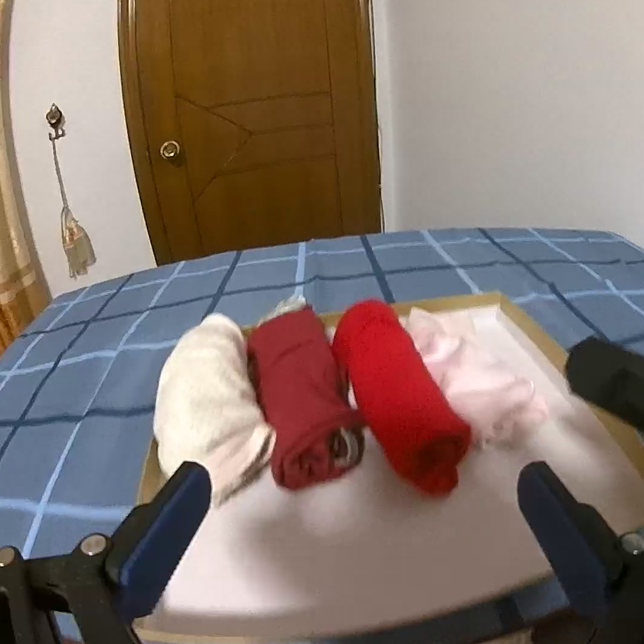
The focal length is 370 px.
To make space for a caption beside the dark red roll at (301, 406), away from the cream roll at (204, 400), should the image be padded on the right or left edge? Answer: right
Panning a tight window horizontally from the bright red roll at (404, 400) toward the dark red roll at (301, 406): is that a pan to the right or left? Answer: left
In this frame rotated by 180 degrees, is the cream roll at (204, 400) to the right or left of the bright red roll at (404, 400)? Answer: right
